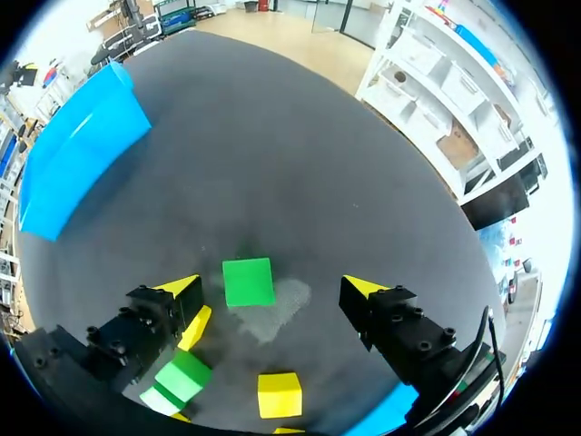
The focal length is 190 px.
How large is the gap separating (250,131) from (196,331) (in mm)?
175

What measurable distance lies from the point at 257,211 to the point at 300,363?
127 mm

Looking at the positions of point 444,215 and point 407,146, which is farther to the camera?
point 407,146

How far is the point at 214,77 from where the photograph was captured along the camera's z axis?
20.1cm

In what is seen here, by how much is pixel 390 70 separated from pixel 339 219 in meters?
1.25

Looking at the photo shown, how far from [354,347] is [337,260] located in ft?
0.26

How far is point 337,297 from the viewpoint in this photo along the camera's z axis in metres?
0.13

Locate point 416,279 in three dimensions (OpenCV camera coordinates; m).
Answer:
(0.127, 0.062, 0.137)

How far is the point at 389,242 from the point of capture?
147 millimetres

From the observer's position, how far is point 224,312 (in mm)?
124

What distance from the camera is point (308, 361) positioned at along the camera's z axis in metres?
0.11

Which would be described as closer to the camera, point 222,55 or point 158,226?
point 158,226

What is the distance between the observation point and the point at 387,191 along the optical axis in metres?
0.16

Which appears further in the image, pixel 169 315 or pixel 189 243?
pixel 189 243

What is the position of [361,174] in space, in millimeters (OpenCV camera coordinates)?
(77, -35, 165)

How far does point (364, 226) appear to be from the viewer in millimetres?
150

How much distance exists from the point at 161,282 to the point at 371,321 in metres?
0.15

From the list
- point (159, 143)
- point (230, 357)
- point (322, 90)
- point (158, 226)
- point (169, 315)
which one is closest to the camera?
point (169, 315)

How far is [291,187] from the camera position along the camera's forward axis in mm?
157

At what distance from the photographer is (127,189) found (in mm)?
148

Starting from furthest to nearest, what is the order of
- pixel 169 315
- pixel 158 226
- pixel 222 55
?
1. pixel 222 55
2. pixel 158 226
3. pixel 169 315

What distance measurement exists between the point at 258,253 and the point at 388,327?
0.10 m

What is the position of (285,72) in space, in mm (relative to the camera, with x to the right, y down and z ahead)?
(8, -189, 210)
